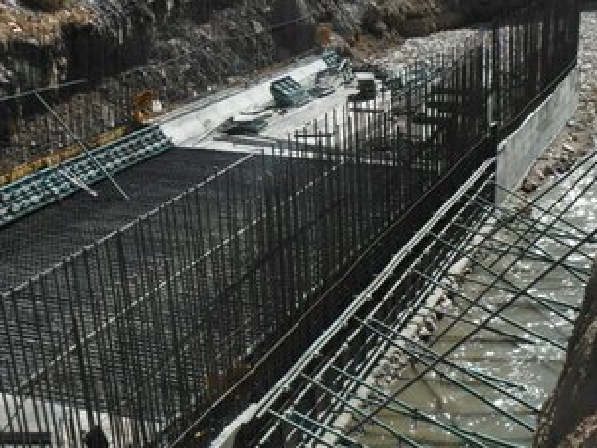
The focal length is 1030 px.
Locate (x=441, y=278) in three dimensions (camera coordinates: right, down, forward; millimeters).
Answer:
(2044, 783, 14596)

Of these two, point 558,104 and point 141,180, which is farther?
point 558,104

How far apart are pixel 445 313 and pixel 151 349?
5542 mm

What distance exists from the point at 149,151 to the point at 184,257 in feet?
23.6

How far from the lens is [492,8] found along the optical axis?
3543 centimetres

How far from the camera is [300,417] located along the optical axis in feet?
34.2

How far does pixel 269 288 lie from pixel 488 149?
27.2 feet

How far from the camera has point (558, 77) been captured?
2303cm

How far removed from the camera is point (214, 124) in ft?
63.1

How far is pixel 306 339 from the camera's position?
11497 mm

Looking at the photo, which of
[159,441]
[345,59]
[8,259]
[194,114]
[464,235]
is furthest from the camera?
[345,59]

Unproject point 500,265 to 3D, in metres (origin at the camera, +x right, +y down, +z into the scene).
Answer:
(3.16, 0.64, 15.98)

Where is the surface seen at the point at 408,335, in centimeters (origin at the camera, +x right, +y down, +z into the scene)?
(143, 145, 1329)

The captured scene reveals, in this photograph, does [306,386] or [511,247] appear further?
[511,247]

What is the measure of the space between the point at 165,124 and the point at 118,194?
11.5 ft

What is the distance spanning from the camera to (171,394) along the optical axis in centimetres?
900

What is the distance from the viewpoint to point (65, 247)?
13350mm

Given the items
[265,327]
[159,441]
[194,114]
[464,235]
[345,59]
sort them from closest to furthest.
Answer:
[159,441] → [265,327] → [464,235] → [194,114] → [345,59]

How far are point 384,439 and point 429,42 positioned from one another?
20.8 meters

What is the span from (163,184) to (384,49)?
15.0m

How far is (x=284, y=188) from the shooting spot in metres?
11.1

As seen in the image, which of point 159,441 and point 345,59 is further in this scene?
point 345,59

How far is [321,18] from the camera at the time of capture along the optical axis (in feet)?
89.2
